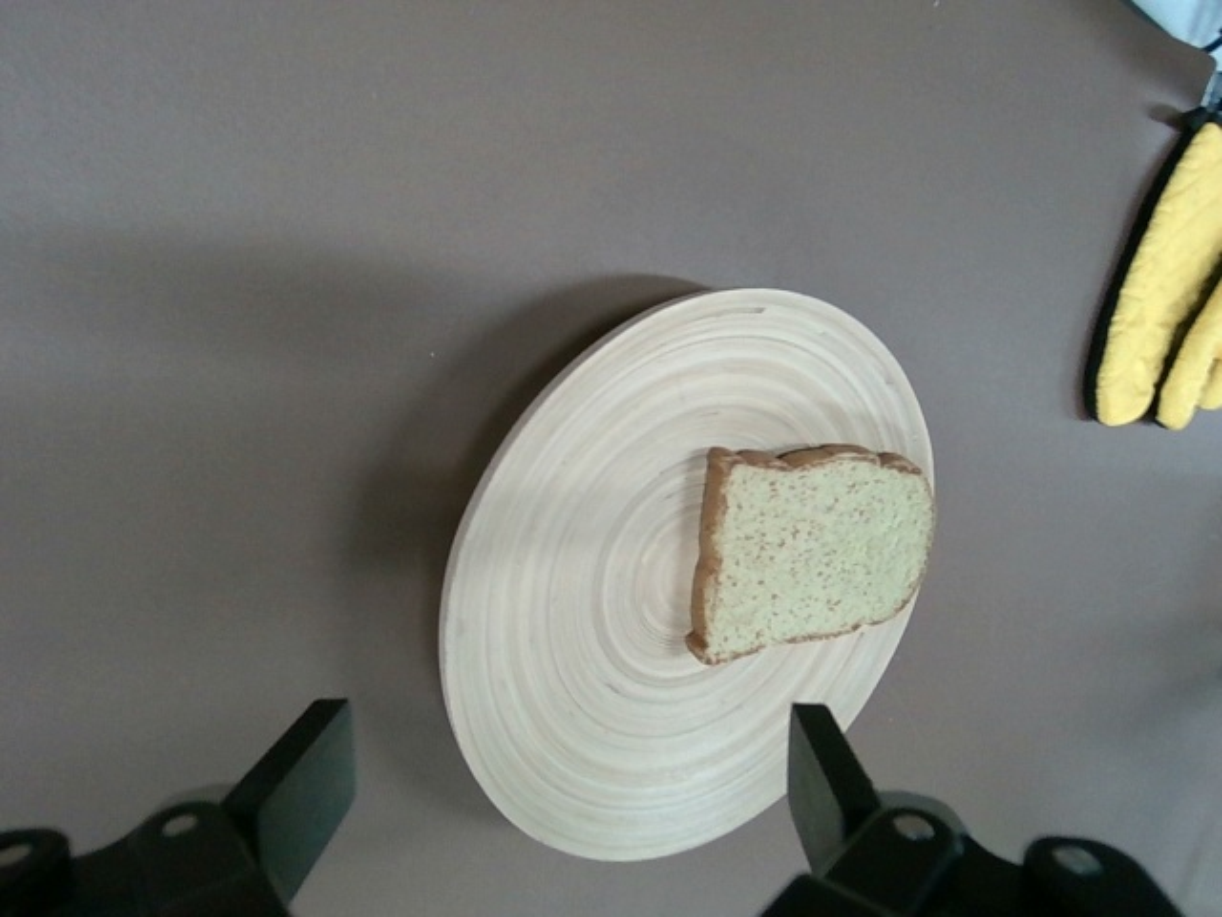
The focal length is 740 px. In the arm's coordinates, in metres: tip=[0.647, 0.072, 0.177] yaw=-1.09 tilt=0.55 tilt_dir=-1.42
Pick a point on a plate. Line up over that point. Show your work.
Plate: at (621, 749)
Going straight down, the gripper lands at: (379, 522)
Gap right in the image ≈ 0.108 m
Gap up in the image ≈ -0.142 m
Image right, in the arm's axes = (cos(yaw), sin(yaw)) = (cos(-1.09), sin(-1.09)) = (0.462, -0.887)
Image up, in the arm's axes = (-sin(yaw), cos(yaw)) = (0.887, 0.462)
Move = gap right * image right + gap up * image up = 0.108 * (0.462, -0.887) + (-0.142) * (0.887, 0.462) = (-0.076, -0.161) m
Target = tip + move = (0.647, 0.072) + (-0.076, -0.161) = (0.571, -0.089) m
Length of the move = sqrt((-0.076)^2 + (-0.161)^2) = 0.178 m
Lined up before moving (within 0.02 m)? 0.178 >= 0.02, so no
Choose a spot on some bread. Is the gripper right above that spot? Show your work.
Bread: at (816, 535)
Going straight down, the gripper lands at: (379, 522)
Gap right in the image ≈ 0.220 m
Gap up in the image ≈ -0.039 m
Image right, in the arm's axes = (cos(yaw), sin(yaw)) = (cos(-1.09), sin(-1.09)) = (0.462, -0.887)
Image up, in the arm's axes = (-sin(yaw), cos(yaw)) = (0.887, 0.462)
Move = gap right * image right + gap up * image up = 0.220 * (0.462, -0.887) + (-0.039) * (0.887, 0.462) = (0.067, -0.213) m
Target = tip + move = (0.647, 0.072) + (0.067, -0.213) = (0.714, -0.141) m
Length of the move = sqrt(0.067^2 + (-0.213)^2) = 0.223 m
Lined up (within 0.02 m)? 0.223 >= 0.02, so no
